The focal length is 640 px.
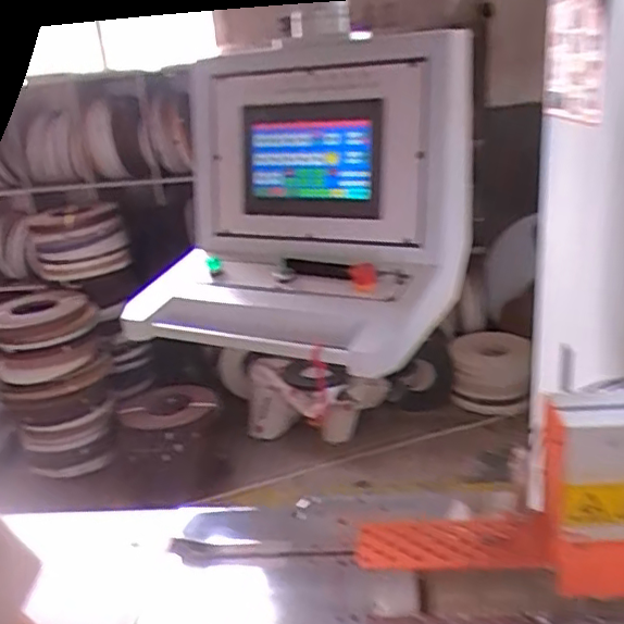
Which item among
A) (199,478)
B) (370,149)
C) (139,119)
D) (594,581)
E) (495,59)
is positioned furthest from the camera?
(139,119)

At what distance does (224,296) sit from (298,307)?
0.143 meters

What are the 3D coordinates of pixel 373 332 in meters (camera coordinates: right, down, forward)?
(0.087, 0.029, 0.917)

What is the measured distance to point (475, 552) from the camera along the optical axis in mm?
756

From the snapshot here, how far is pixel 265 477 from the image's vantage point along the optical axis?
2593 mm

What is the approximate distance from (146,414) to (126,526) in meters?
1.707

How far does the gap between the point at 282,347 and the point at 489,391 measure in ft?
6.969

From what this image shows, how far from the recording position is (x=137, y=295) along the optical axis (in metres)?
1.097

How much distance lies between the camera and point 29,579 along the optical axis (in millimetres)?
404

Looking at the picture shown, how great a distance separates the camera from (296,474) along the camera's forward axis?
2.634 meters

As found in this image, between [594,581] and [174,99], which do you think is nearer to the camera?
[594,581]

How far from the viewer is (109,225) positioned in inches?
105.31

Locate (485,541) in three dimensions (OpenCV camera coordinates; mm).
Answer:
(214, 284, 794)

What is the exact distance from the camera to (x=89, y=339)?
264.0 cm

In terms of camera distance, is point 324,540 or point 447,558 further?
point 324,540

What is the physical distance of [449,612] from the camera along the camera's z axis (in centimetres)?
79.7

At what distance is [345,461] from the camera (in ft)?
8.717

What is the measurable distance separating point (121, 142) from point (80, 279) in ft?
2.067

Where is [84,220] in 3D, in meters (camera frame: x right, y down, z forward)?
(-0.945, -0.381, 2.672)

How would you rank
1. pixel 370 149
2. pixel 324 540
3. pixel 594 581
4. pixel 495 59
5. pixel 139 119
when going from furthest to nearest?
pixel 139 119, pixel 495 59, pixel 370 149, pixel 324 540, pixel 594 581

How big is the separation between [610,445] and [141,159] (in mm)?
2448

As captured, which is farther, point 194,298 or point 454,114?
point 194,298

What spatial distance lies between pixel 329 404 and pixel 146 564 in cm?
169.6
